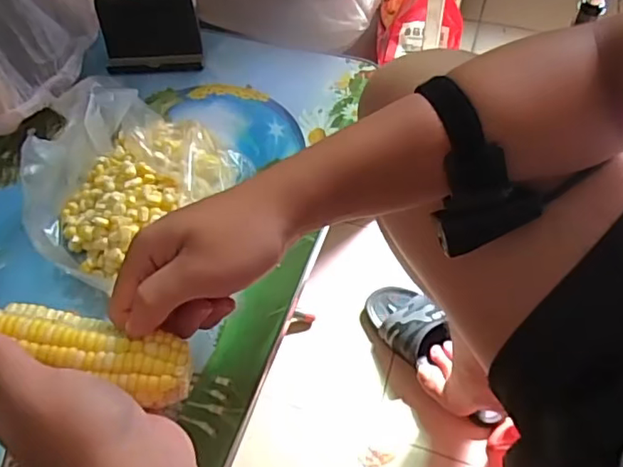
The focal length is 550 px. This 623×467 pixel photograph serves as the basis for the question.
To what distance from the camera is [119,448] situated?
10.34 inches

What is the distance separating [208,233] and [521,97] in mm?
200

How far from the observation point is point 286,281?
1.402 feet

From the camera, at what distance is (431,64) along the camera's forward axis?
449mm

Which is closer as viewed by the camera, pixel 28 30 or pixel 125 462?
pixel 125 462

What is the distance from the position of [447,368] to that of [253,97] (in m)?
0.526

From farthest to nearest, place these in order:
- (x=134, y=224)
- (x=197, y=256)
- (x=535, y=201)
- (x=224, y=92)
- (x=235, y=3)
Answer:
(x=235, y=3) > (x=224, y=92) > (x=134, y=224) > (x=535, y=201) > (x=197, y=256)

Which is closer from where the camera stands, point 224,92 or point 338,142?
point 338,142

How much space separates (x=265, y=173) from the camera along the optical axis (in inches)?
12.78

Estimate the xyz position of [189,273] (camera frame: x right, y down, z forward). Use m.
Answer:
(-0.063, 0.019, 0.296)

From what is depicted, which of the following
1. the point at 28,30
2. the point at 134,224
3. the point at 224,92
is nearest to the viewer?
the point at 134,224

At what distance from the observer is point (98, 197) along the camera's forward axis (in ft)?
1.539

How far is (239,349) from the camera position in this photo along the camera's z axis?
16.11 inches

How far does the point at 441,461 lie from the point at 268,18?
741mm

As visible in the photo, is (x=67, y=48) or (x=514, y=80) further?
(x=67, y=48)

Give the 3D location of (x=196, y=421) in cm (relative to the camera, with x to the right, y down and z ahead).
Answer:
(-7.5, 12.2, 38.6)

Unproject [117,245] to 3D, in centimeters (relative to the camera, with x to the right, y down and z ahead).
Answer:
(-14.7, 0.6, 43.2)

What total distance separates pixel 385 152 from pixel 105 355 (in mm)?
189

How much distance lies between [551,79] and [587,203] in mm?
98

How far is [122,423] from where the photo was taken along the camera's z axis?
0.269m

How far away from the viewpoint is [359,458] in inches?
32.44

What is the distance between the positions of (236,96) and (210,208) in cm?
26.6

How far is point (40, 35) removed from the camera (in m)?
0.493
